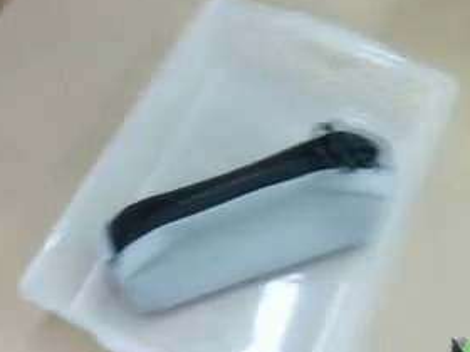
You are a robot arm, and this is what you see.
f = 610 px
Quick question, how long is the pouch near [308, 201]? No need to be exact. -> 206 mm
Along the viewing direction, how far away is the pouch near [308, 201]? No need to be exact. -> 412 mm
